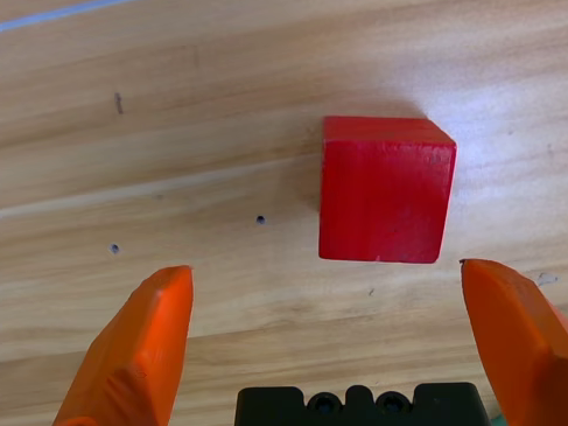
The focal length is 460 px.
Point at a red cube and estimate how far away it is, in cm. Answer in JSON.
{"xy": [387, 168], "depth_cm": 13.8}
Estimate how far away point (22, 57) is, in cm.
16.8
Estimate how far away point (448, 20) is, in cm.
15.6
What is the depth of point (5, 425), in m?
0.257
